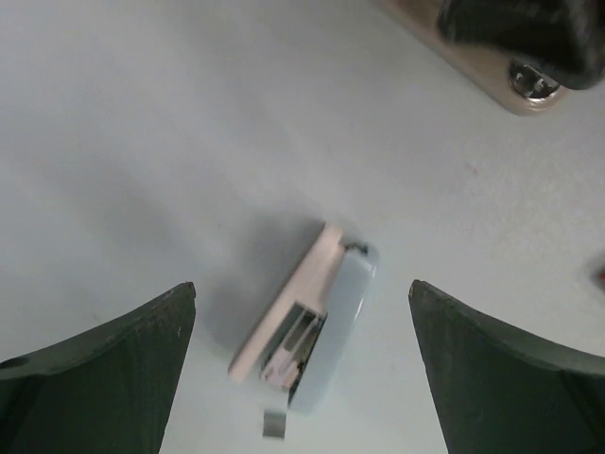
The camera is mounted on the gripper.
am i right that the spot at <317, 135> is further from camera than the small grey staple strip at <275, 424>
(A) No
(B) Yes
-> A
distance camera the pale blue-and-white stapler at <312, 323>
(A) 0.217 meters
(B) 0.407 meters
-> A
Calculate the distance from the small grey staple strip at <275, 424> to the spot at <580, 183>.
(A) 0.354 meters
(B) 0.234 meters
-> B
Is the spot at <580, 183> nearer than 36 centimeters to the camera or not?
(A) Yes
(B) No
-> A
